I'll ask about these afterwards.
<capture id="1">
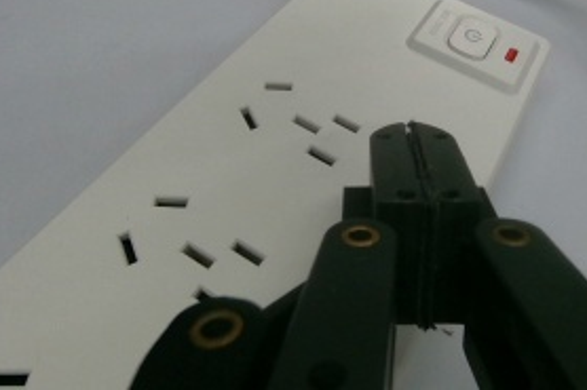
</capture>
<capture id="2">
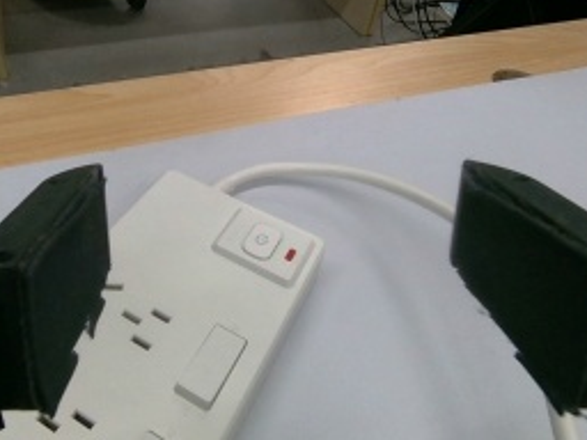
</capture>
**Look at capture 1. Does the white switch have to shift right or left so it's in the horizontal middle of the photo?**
left

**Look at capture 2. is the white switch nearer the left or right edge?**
left

